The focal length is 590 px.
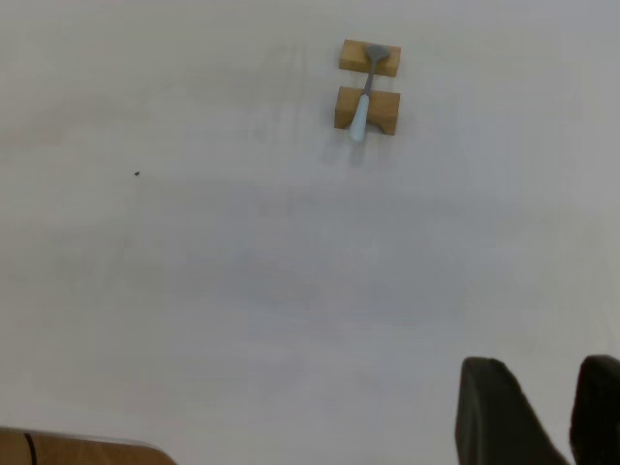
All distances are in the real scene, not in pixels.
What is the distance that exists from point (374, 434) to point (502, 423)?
14.59 inches

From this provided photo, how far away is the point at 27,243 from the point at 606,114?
0.56 metres

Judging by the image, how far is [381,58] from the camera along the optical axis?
0.61 m

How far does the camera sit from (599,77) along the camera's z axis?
24.22 inches

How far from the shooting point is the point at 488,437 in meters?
0.09

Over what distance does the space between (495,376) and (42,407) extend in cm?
43.0

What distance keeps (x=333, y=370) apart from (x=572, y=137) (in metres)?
0.33

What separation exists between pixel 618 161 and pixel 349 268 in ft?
0.93

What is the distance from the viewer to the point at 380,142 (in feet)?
1.89

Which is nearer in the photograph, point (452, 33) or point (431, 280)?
point (431, 280)

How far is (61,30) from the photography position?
0.65 m

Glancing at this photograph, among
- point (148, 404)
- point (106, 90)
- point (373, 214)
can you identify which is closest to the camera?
point (148, 404)

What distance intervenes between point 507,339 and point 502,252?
3.15 inches

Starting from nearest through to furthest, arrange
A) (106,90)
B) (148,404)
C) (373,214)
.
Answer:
(148,404), (373,214), (106,90)

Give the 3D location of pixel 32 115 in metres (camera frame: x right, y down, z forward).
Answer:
(-0.271, -0.121, 0.591)

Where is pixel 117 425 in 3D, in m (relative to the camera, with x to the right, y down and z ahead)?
(-0.142, 0.142, 0.450)

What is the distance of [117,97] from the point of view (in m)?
0.60

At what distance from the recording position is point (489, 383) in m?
0.11

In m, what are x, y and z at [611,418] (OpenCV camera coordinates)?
(0.059, 0.035, 0.114)

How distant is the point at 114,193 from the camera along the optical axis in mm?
548

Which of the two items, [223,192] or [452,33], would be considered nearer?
[223,192]

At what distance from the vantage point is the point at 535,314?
493mm
